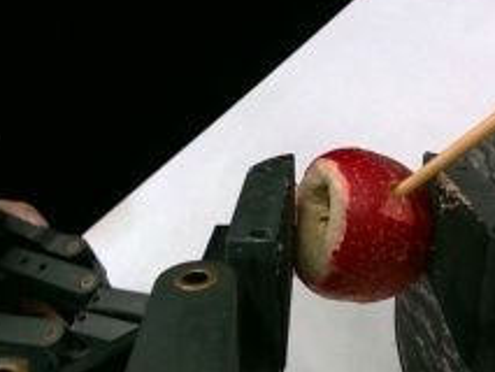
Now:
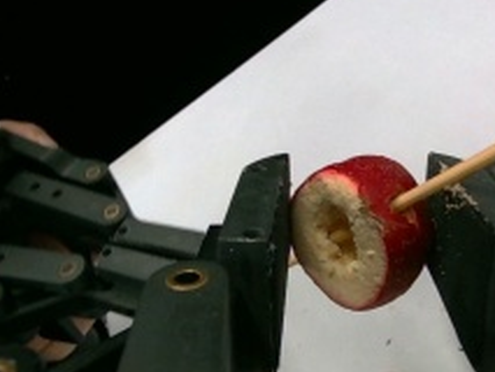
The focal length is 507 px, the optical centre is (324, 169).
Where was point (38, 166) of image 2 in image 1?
[27, 242]
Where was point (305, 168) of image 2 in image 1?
hidden
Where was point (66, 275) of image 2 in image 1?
[48, 338]
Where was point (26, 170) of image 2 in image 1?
[17, 246]
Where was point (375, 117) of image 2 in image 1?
hidden
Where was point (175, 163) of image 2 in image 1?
[157, 217]
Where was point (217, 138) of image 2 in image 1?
[195, 191]
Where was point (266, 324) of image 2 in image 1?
on the gripper
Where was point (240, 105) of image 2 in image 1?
[216, 158]
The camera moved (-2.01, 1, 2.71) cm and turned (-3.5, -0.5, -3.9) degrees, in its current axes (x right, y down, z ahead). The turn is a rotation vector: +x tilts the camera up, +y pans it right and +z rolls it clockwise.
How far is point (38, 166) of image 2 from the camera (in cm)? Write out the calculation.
Match in image 1: (27, 242)
Lens distortion: small
Without the rotation = (27, 242) rotated by (3.5, 0.5, 3.9) degrees = (31, 190)
Disparity in y = 190 − 166 = 24 px
Pixels from centre = 190 − 169 = 21 px
Depth = (focal length × move down − pixels from centre × move ahead) / disparity = (507 × 1 − 21 × 2.71) / 24 = (507 − 56.91) / 24 = 450.09 / 24 = 18.8 cm
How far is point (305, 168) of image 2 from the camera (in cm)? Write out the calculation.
Match in image 1: hidden, so can't triangulate
Depth ≈ 32.0 cm
